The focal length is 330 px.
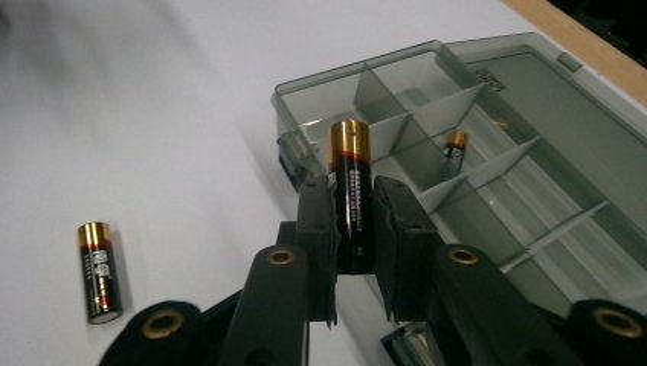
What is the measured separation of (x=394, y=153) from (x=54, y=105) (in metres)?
0.23

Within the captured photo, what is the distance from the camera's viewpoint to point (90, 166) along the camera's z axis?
201mm

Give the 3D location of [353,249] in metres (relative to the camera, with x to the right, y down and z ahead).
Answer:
(0.008, 0.018, 0.089)

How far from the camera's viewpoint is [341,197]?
0.09 metres

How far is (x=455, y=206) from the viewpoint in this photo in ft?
0.62

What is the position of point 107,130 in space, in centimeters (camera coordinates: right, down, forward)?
(-14.1, -3.5, 21.6)

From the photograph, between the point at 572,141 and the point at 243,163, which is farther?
the point at 572,141

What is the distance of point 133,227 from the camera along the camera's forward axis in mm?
184

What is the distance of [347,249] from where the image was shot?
0.09 meters

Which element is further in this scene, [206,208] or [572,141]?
[572,141]

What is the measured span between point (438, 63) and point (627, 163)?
16.0 cm

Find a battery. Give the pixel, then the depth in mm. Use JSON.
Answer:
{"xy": [351, 194], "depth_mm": 94}

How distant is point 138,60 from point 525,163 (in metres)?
0.29

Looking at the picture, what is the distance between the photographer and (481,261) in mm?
63

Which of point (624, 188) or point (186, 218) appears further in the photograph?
point (624, 188)

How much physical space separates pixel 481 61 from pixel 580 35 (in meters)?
0.20

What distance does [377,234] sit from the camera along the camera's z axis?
8.7cm

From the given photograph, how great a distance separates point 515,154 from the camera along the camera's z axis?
0.19 meters
